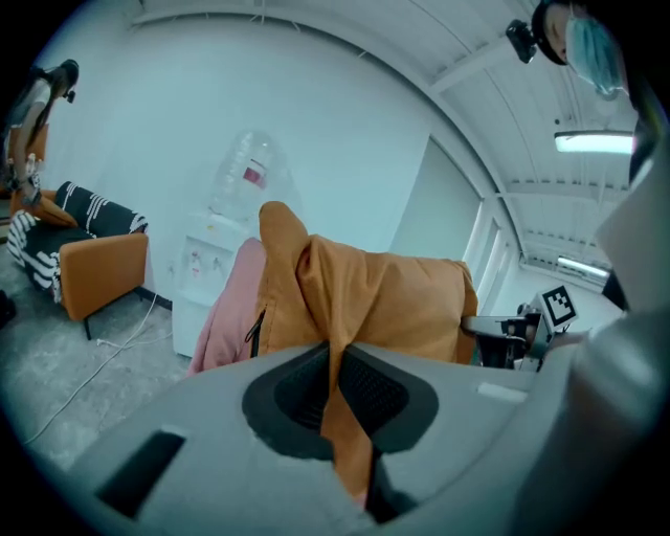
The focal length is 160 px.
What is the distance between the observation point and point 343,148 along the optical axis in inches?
40.22

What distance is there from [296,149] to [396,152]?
844 mm

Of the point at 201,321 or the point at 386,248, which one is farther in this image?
the point at 386,248

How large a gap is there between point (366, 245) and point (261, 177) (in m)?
0.893

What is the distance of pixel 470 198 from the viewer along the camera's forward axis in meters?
1.767

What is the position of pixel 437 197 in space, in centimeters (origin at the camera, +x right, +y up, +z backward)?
(115.2, 77.0, -152.3)

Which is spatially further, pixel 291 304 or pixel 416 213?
pixel 416 213

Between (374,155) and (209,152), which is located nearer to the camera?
(209,152)

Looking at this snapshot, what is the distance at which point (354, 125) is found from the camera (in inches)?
39.17

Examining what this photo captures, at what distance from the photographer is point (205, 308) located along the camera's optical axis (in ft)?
2.170

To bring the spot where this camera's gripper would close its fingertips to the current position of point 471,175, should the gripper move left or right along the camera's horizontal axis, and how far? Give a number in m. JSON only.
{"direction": "right", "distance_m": 1.902}

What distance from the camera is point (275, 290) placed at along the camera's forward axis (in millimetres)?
112

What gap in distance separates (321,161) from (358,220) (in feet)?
1.680

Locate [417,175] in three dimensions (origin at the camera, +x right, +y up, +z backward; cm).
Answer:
(76.8, 84.4, -126.4)

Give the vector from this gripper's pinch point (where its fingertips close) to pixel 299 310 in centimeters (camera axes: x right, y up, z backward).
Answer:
(-3.4, 2.0, -0.1)

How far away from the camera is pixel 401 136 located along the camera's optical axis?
1.127 m

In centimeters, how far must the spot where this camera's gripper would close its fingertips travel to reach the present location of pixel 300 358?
4.0

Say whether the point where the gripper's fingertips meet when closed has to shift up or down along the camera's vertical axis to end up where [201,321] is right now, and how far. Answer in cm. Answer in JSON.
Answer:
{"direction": "down", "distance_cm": 24.9}

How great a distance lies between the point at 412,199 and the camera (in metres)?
1.407

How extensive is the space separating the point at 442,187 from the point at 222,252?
2.159 m

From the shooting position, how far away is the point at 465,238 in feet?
6.153

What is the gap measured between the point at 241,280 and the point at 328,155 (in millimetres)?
1075

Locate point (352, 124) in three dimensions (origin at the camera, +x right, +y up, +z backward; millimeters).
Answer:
(134, 1110, -989)

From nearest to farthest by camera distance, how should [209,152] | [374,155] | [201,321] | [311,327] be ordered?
[311,327]
[201,321]
[209,152]
[374,155]

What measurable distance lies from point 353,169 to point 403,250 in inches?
35.58

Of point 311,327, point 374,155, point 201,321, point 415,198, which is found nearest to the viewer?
point 311,327

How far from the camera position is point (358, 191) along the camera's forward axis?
1.133 m
